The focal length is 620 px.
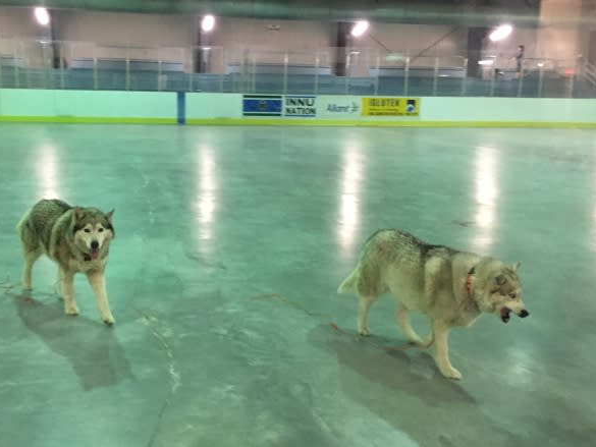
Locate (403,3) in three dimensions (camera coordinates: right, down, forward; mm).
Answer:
(4481, -9347, 26653)

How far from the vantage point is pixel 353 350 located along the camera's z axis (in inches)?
168

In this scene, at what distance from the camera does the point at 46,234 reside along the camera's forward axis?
462 centimetres

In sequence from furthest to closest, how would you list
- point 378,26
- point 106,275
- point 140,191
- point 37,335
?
point 378,26, point 140,191, point 106,275, point 37,335

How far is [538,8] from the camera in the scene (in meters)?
28.3

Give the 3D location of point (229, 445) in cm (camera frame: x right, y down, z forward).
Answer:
(-34, 110, 306)

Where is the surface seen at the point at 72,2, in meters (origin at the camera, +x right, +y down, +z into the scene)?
(-8.95, -8.79, 24.19)

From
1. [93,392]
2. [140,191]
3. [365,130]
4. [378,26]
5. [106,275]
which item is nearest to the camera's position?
[93,392]

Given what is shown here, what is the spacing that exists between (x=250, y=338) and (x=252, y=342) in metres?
0.07

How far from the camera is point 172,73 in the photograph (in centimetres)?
2680

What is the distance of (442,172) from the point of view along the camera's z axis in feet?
43.2

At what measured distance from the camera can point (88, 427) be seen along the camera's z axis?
3.16m

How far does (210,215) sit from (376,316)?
386cm

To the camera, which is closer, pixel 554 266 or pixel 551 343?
pixel 551 343

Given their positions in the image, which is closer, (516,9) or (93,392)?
(93,392)

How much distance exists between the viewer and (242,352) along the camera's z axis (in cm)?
412

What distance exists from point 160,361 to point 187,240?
3.10 meters

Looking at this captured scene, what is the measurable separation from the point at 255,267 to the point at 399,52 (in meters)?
28.5

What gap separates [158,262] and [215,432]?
3.14 meters

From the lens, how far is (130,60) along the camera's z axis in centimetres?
2611

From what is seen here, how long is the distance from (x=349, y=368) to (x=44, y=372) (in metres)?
1.91

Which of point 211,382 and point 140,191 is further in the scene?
point 140,191

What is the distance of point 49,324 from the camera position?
4497 mm
